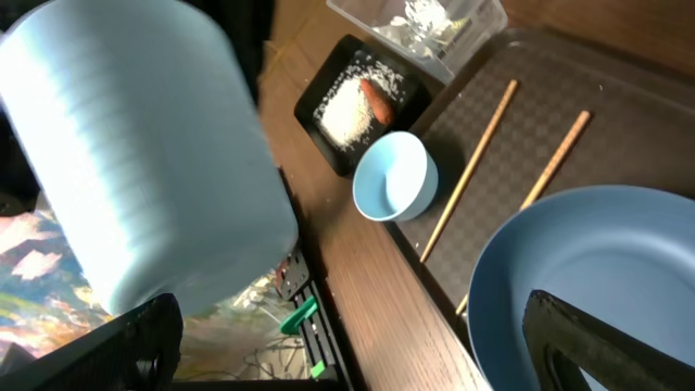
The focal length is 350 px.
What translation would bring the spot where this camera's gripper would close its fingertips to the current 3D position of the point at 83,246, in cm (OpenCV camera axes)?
(-7.1, -2.1, 0.0)

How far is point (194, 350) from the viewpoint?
1666mm

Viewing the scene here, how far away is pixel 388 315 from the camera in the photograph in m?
0.440

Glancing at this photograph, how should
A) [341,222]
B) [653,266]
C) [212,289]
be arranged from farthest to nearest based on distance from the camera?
1. [341,222]
2. [653,266]
3. [212,289]

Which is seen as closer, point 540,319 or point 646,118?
point 540,319

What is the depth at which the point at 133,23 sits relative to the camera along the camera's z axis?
0.099 meters

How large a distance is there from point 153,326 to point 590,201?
322 mm

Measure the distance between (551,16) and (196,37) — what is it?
0.448m

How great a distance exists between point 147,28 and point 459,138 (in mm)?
401

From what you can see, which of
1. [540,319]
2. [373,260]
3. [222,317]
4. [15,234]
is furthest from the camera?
[222,317]

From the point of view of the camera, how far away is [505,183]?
1.256 ft

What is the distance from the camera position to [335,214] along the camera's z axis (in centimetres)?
57.9

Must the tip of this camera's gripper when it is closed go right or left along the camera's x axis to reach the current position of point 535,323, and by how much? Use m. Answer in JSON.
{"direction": "right", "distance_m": 0.050}

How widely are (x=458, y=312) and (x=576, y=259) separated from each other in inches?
4.85

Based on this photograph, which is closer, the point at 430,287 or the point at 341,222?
the point at 430,287

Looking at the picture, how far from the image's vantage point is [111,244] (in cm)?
9.0

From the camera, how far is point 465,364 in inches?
13.95

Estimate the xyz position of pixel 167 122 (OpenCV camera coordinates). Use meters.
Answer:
(-0.049, -0.020, 0.098)

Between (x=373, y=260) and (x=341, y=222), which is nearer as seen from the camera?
(x=373, y=260)

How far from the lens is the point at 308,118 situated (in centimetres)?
72.4

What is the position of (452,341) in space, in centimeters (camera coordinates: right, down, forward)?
(11.4, 15.6, 37.1)

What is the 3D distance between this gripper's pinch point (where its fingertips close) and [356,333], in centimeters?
40.0

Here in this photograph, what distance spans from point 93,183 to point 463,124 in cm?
42.8

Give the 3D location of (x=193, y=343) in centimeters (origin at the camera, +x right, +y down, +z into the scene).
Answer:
(-70.3, 70.2, 163.9)

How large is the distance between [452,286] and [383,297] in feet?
0.329

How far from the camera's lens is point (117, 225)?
0.089m

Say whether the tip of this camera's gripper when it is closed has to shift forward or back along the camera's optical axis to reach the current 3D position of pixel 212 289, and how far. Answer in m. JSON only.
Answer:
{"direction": "forward", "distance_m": 0.023}
